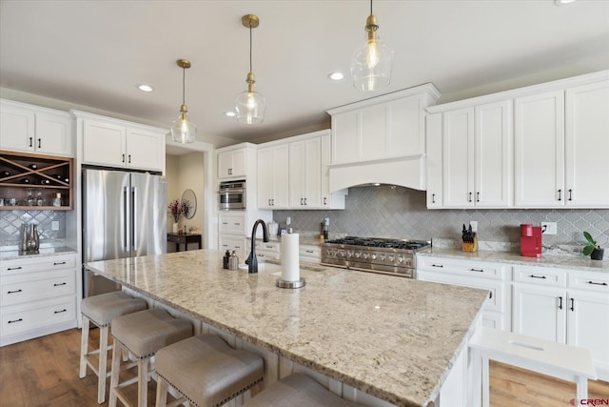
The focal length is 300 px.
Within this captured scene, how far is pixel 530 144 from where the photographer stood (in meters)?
2.70

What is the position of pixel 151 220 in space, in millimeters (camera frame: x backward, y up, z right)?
(-3887, -224, -1995)

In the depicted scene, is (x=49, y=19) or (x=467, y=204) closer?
(x=49, y=19)

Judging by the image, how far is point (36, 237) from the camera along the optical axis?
3365 millimetres

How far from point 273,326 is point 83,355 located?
2150 millimetres

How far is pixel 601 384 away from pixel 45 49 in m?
5.10

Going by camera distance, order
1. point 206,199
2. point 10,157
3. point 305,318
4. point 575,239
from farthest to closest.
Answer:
1. point 206,199
2. point 10,157
3. point 575,239
4. point 305,318

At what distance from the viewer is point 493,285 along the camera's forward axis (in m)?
2.63

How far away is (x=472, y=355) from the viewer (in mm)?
1251

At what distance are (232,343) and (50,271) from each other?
9.35 ft

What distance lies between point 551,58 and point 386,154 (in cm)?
162

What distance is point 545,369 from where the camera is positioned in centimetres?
108

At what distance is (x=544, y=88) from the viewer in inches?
103

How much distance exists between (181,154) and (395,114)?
522 cm

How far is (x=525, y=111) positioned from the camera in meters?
2.71

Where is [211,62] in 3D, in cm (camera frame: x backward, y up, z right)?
(-264, 125, -82)

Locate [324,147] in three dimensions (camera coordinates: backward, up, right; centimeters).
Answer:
(-405, 76, 27)

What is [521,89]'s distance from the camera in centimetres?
271

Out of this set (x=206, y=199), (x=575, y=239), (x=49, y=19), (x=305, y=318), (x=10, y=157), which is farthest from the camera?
(x=206, y=199)

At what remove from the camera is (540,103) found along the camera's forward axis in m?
2.65

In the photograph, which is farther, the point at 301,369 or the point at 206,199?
the point at 206,199

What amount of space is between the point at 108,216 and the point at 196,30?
2.47m

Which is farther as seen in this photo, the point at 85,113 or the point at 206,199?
the point at 206,199
